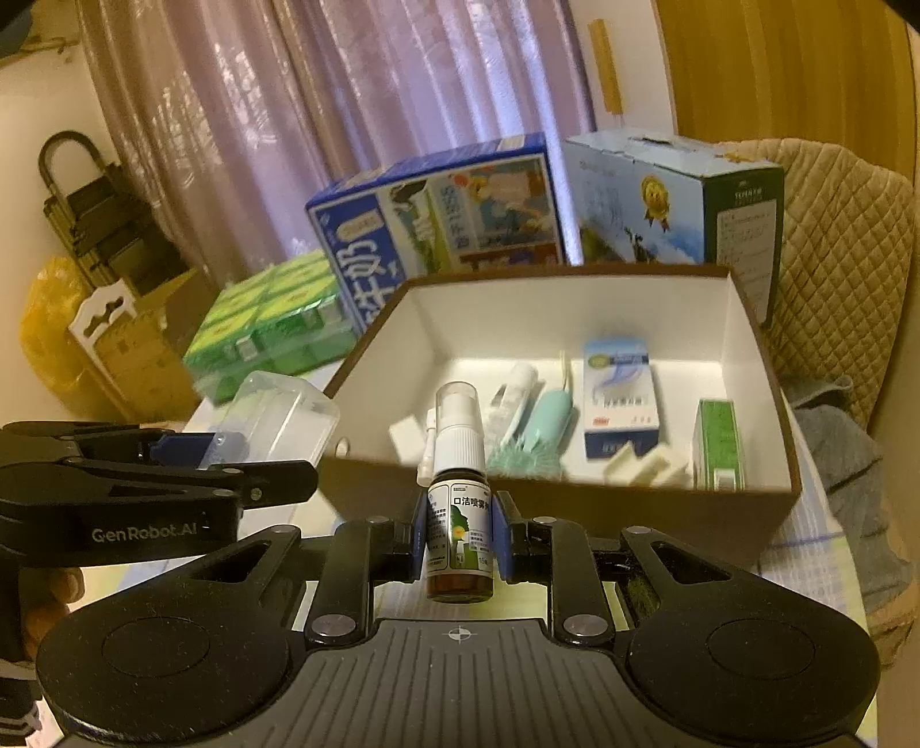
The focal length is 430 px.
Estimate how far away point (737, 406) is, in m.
0.323
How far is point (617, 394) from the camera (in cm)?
35.7
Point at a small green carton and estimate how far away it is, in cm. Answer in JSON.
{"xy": [717, 442], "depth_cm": 27.4}
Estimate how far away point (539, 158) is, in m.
0.371
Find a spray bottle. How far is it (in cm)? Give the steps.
Pixel: (458, 492)
Opposite edges: (428, 493), (490, 491)
Apparent size = √((490 − 428)² + (493 − 491)²) = 62 px
True size ≈ 2.0 cm
Depth = focal length × true size ÷ apparent size = 430 × 2.0 ÷ 62 = 13.9 cm
